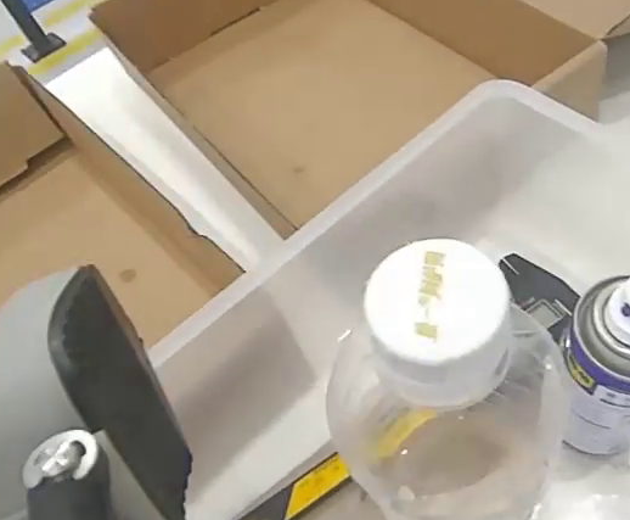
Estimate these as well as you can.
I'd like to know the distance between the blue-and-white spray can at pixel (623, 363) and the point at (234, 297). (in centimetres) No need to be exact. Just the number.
15
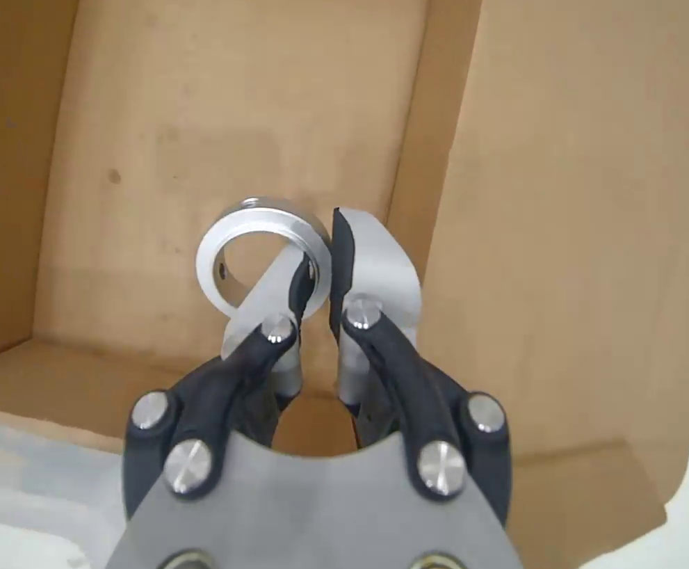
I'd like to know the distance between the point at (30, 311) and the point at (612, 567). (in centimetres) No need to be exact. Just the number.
46
